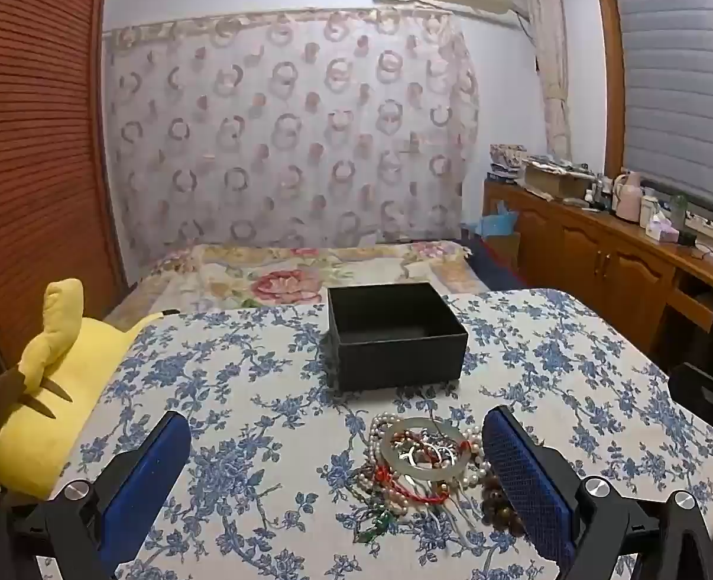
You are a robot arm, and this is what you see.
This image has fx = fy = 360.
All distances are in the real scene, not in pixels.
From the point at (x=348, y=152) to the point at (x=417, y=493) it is 212.3 centimeters.
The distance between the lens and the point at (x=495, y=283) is 129.8 centimeters.
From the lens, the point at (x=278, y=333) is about 45.2 centimeters away.
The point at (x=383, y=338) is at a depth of 45.1 centimeters.
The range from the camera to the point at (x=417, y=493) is 23.3 centimeters.
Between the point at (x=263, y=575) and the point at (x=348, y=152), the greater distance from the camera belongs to the point at (x=348, y=152).
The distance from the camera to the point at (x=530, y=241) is 190.7 centimeters.
